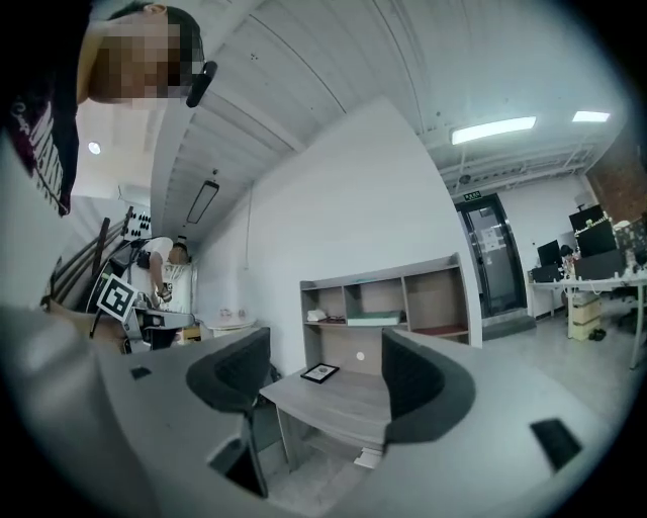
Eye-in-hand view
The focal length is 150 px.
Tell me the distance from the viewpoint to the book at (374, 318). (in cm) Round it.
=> 64 cm
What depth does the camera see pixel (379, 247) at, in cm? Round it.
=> 83 cm
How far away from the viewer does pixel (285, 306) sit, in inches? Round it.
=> 47 in
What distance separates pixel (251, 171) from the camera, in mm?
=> 1777 mm
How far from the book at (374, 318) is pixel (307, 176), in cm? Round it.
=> 125 cm
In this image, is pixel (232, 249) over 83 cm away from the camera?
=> Yes
